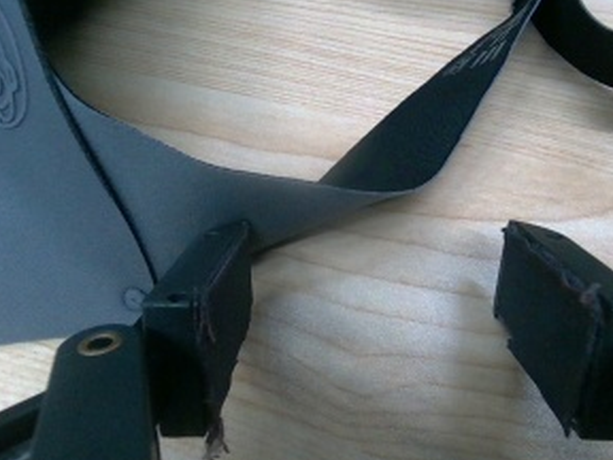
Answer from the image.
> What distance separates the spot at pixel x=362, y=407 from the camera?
Its depth is about 11.0cm.
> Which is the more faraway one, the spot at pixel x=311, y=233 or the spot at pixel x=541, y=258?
It's the spot at pixel x=311, y=233.
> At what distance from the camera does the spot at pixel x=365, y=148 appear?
It's about 13.2cm away.
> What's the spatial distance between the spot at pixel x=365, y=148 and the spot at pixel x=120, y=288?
Roughly 7.8cm.
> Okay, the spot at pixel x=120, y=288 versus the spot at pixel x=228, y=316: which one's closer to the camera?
The spot at pixel x=228, y=316 is closer to the camera.
